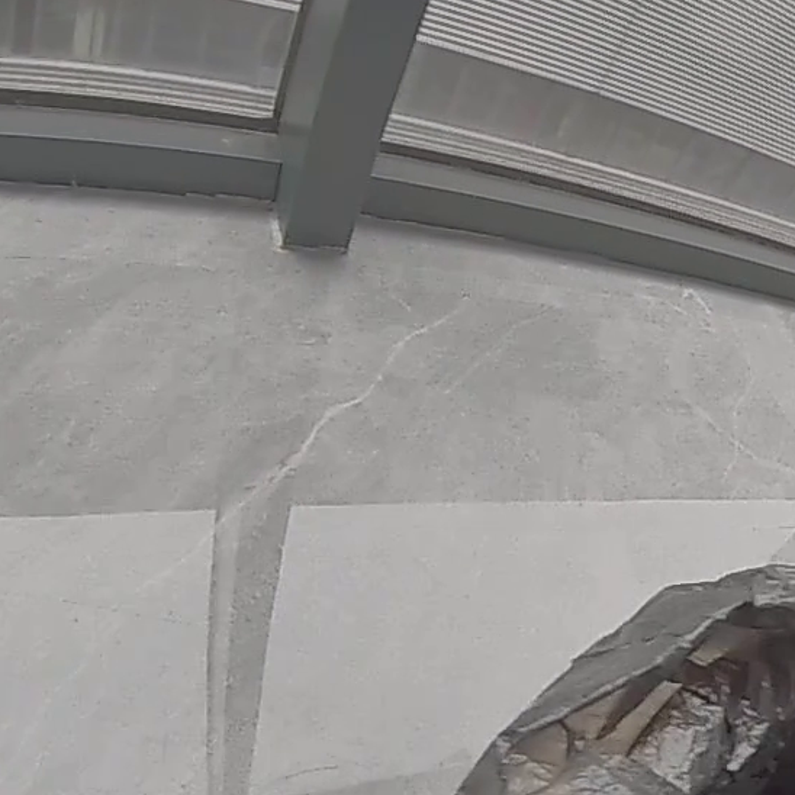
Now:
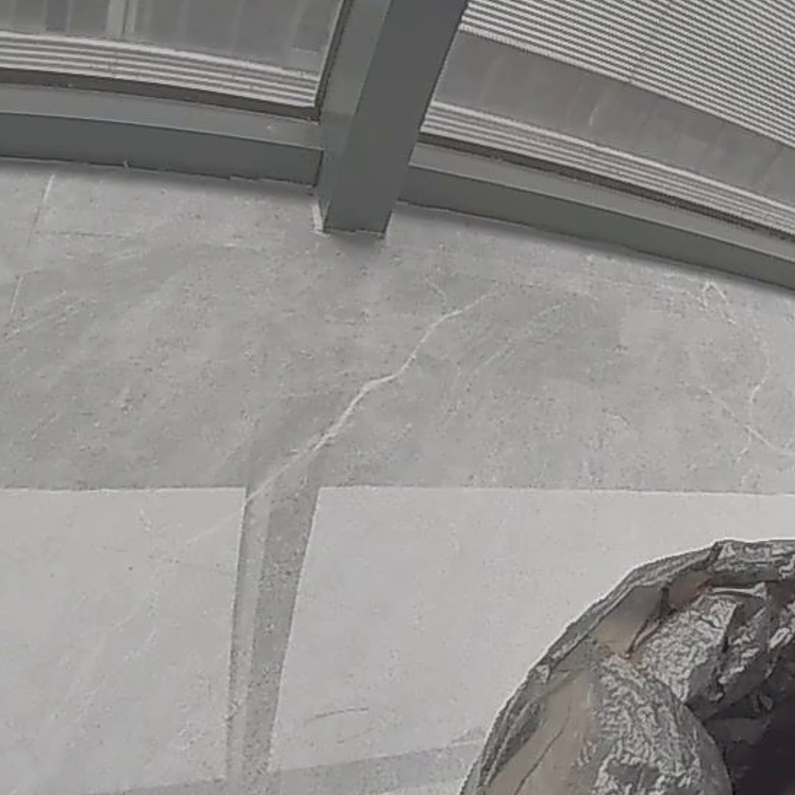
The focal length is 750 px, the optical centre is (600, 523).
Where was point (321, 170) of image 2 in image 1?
[279, 183]
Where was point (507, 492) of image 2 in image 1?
[482, 520]
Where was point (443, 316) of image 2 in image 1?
[409, 336]
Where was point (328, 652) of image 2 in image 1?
[294, 702]
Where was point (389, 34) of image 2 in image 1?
[345, 44]
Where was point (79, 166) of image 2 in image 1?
[26, 189]
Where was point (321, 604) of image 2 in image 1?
[285, 650]
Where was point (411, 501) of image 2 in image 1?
[379, 533]
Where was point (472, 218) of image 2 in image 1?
[438, 233]
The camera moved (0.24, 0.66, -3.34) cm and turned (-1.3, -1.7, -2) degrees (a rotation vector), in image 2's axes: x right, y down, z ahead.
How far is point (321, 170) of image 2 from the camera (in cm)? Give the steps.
Match in image 1: (279, 183)
Lens distortion: too large to triangulate
Depth by eye ≈ 70.4 cm
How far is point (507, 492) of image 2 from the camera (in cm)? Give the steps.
Match in image 1: (482, 520)
Lens distortion: small
Corrected for the turn = (482, 520) rotated by (1.3, 1.7, 2) degrees = (505, 499)
Disparity in y = 499 - 492 = 7 px, too small to triangulate
Depth by eye ≈ 56.7 cm
